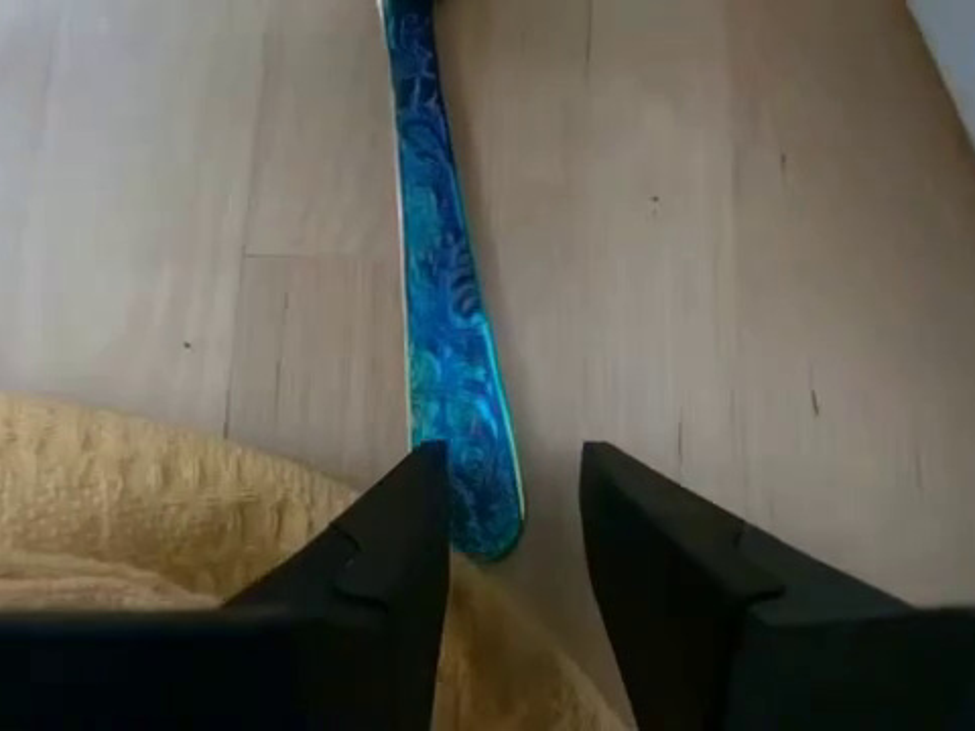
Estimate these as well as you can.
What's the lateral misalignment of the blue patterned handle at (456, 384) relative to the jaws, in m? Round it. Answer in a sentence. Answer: The left/right gap between the gripper fingers and the blue patterned handle at (456, 384) measures 0.01 meters left.
